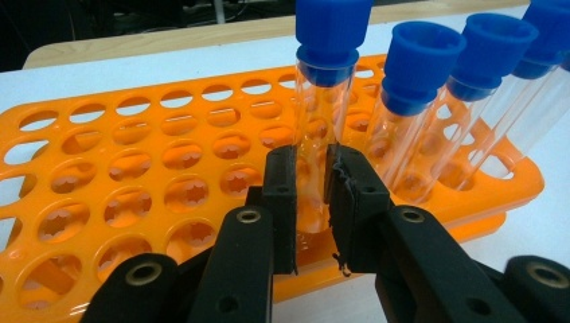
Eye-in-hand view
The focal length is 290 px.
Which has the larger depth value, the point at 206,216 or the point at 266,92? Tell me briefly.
the point at 266,92
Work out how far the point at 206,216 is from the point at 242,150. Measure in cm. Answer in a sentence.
It's about 4.2 cm.
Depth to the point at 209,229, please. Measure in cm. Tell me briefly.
About 10.9 cm from the camera.
